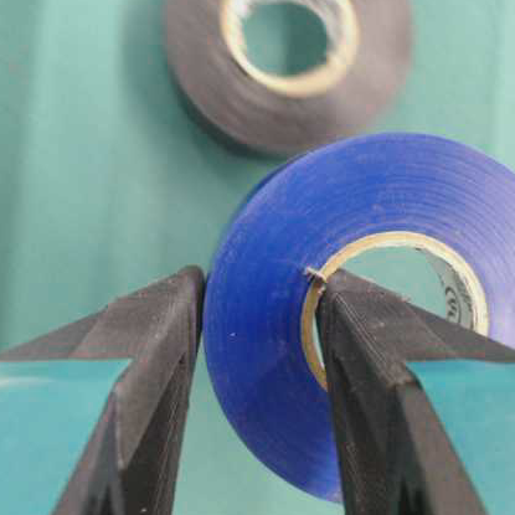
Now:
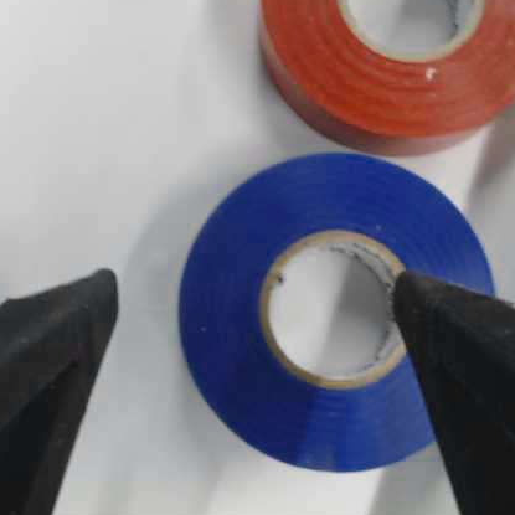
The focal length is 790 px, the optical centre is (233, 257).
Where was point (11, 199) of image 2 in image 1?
out of view
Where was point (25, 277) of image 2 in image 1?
out of view
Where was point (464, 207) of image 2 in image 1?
out of view
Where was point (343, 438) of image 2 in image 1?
out of view
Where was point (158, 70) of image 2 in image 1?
out of view
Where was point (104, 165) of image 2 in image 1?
out of view
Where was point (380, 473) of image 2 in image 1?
out of view
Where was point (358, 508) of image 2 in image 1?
out of view
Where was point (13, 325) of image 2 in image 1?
on the gripper
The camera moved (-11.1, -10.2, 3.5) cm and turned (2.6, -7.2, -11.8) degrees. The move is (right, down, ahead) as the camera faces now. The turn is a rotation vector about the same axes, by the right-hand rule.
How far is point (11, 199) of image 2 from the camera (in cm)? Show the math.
Same point in image 1: out of view, so can't triangulate
Estimated depth ≈ 20.5 cm
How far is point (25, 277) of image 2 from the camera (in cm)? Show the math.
Same point in image 1: out of view, so can't triangulate
Estimated depth ≈ 20.3 cm
